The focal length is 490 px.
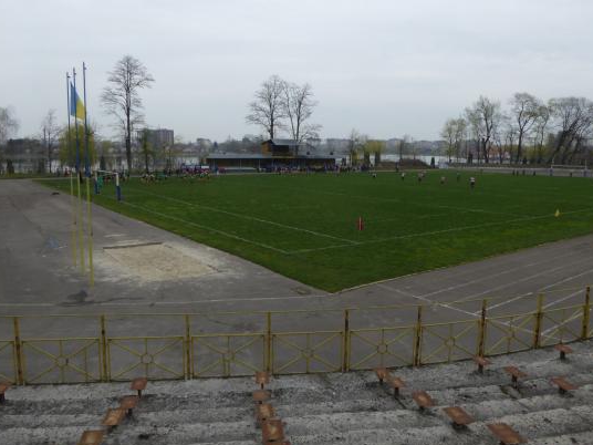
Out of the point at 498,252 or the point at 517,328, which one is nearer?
the point at 517,328

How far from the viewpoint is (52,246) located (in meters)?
26.6

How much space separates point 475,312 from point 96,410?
12231 mm

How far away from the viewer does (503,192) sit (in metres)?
58.7

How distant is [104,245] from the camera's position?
2712 centimetres

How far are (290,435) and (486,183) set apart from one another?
71077 millimetres

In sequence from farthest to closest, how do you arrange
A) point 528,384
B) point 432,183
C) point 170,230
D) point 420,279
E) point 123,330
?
point 432,183 > point 170,230 > point 420,279 > point 123,330 > point 528,384

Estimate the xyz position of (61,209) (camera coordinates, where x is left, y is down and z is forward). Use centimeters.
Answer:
(2002, -108, 4103)

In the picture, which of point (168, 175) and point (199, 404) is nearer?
point (199, 404)

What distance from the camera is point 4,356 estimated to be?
1236 centimetres

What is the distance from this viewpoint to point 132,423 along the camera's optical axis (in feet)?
30.0

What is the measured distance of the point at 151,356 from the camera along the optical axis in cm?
1196

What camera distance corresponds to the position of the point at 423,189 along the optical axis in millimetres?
60181

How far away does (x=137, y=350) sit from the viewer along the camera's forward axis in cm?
1290

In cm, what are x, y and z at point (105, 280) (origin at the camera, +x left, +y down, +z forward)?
(792, 241, 2000)

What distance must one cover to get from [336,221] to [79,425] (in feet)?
87.8

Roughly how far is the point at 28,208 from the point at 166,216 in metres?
14.2

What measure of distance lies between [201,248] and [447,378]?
1699cm

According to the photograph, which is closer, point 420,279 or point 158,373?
point 158,373

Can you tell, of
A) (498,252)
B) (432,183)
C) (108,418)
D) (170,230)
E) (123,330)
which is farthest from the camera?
(432,183)

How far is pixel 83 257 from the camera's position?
74.6ft

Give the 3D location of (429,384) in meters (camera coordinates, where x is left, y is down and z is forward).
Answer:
(-3.08, 3.76, 11.30)

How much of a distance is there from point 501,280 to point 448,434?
13297 millimetres
